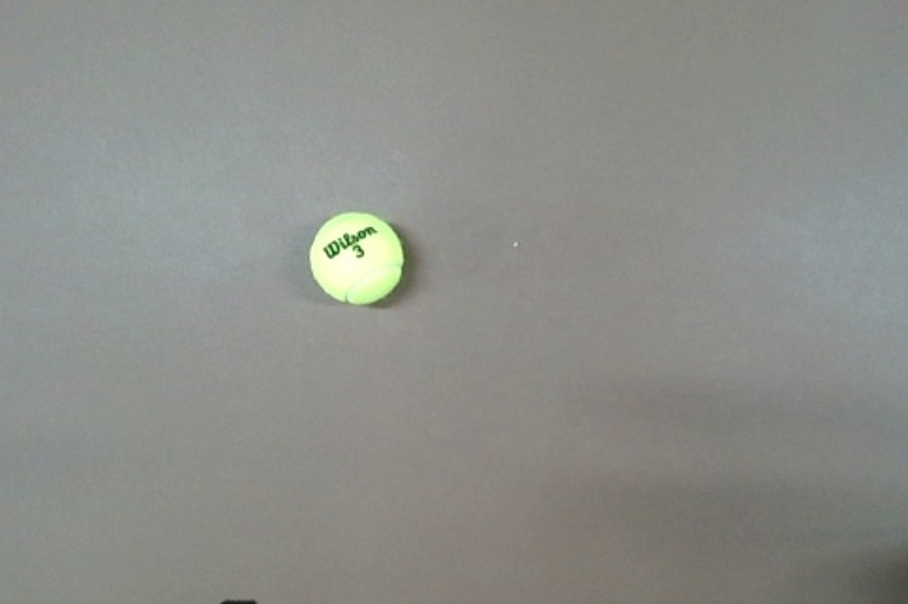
Give your best guess for how wide the ball at pixel [357, 257] is. Answer in cm. Use a full sentence. -> A gripper closing on the ball at pixel [357, 257] needs an opening of about 6.6 cm.
